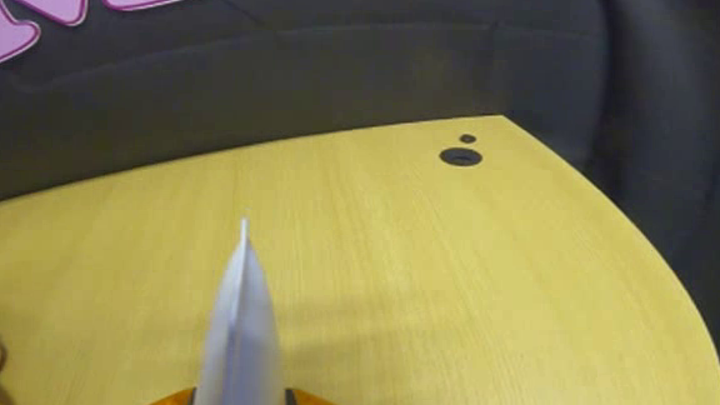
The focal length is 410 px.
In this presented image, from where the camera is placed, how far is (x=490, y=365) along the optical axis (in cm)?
27.2

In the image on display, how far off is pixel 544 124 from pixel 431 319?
1.913 feet

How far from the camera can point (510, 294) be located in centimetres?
33.3

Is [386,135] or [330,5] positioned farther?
[386,135]

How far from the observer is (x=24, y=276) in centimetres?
36.3

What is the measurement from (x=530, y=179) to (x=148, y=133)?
547mm

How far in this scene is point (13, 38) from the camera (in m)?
0.331

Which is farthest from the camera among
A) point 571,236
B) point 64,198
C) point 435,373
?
point 64,198

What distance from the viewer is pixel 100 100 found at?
45.9 cm

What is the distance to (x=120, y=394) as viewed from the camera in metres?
0.238

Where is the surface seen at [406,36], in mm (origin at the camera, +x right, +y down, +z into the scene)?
(85, -272, 536)

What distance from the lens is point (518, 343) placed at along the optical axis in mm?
289

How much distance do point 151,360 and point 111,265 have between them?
0.173 m

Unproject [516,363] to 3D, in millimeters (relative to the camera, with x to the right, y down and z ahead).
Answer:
(133, 132, 273)

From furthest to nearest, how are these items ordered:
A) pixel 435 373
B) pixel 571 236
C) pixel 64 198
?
1. pixel 64 198
2. pixel 571 236
3. pixel 435 373

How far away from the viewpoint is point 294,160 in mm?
558

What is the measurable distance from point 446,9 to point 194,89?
394 mm

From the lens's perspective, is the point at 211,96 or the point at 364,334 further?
the point at 211,96

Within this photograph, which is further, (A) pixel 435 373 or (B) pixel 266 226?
(B) pixel 266 226

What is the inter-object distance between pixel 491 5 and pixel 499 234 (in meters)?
0.400

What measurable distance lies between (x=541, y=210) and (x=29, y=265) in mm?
658

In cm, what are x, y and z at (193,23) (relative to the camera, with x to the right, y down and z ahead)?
(-19.3, -27.4, 43.5)

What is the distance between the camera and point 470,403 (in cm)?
24.5
